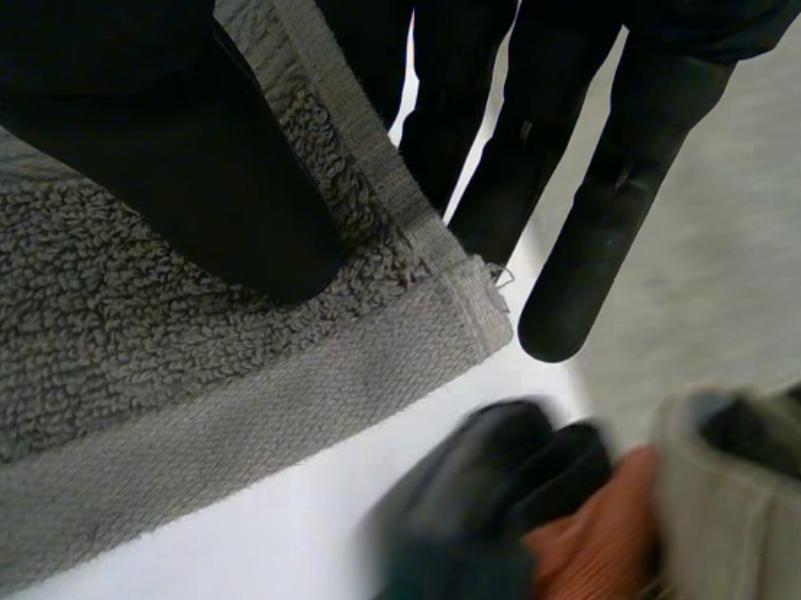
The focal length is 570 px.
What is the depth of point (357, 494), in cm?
25.7
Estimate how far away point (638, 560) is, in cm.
20.8
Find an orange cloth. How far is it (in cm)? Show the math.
Location: (593, 551)
Edge pixels: (537, 565), (648, 580)
Size in pixels = sqrt((648 - 537)**2 + (580 - 565)**2) = 112 px
True size ~ 3.9 cm
Depth = focal length * true size / size in pixels = 570 * 3.9 / 112 = 19.8 cm
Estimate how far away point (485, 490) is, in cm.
26.6
